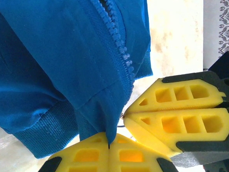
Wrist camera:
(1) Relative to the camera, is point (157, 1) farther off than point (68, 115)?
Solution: yes
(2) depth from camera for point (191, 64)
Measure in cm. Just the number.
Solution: 51.0
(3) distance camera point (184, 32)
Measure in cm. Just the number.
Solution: 44.7
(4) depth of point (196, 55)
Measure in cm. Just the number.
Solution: 54.1
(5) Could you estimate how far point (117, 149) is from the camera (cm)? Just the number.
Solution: 7.2
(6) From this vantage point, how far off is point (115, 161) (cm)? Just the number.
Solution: 6.2
